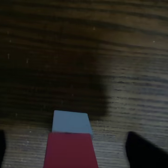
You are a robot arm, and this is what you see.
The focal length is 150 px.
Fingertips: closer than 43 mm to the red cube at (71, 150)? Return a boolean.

true

